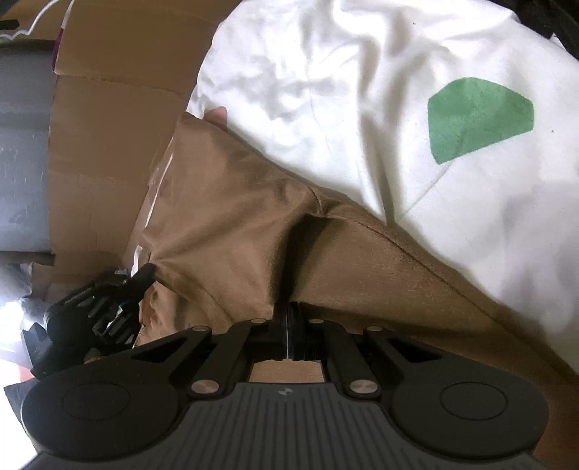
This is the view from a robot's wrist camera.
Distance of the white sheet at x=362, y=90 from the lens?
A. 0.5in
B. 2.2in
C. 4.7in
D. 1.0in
C
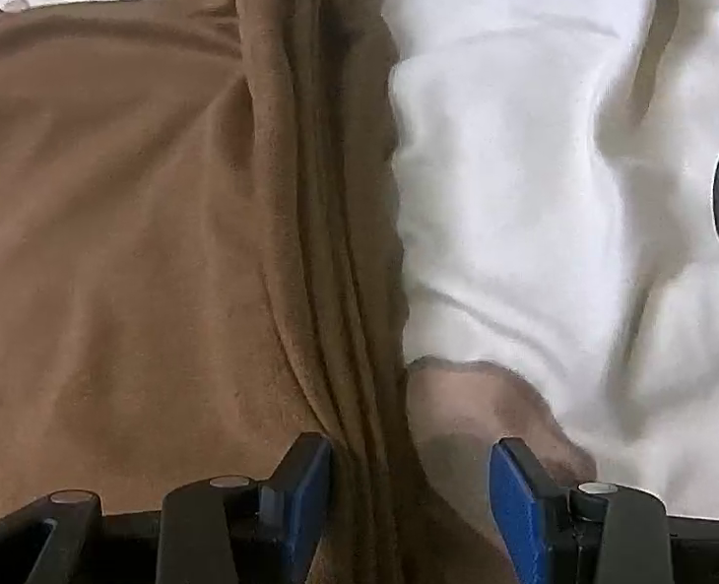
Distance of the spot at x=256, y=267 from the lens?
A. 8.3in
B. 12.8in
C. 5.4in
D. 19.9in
A
